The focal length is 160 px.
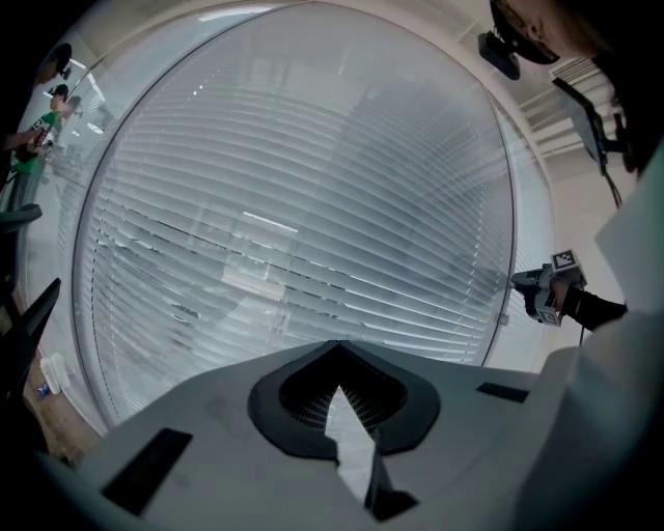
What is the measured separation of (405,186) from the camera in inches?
9.52

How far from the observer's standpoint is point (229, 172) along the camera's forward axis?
0.181 m

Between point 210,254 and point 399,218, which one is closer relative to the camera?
point 210,254

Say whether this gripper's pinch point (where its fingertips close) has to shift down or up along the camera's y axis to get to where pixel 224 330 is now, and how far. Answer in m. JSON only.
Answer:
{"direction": "down", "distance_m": 0.039}

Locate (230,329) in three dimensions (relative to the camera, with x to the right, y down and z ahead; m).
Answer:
(-0.145, 0.091, 0.188)

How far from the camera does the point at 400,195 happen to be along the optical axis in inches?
9.47

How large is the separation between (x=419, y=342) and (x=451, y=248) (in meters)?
0.196

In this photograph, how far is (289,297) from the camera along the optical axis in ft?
0.682

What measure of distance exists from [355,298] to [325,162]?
0.211 metres

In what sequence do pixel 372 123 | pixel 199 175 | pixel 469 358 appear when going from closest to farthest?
pixel 199 175
pixel 372 123
pixel 469 358

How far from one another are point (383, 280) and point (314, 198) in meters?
0.160

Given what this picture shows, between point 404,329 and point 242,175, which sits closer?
point 242,175

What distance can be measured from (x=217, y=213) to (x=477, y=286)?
0.525 m

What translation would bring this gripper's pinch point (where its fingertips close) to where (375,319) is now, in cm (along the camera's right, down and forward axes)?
(5.7, 3.4, 12.8)

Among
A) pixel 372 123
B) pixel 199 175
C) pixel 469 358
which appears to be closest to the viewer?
pixel 199 175

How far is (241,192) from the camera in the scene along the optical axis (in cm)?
18.7

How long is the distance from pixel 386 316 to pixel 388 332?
0.097ft

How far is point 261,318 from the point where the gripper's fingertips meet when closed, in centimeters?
14.1

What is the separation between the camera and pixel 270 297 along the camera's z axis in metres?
0.201

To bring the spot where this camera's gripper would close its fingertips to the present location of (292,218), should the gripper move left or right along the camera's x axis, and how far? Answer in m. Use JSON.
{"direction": "left", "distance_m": 0.066}

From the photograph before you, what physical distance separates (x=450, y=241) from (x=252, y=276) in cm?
35.4

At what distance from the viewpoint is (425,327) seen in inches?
10.30

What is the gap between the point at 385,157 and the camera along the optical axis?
23.3 cm

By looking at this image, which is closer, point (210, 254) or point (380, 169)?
point (210, 254)

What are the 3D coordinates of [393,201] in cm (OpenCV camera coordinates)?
(9.7, -10.4, 23.8)

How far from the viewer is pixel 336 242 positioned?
0.722ft

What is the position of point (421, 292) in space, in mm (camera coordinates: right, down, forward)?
(156, 50, 256)
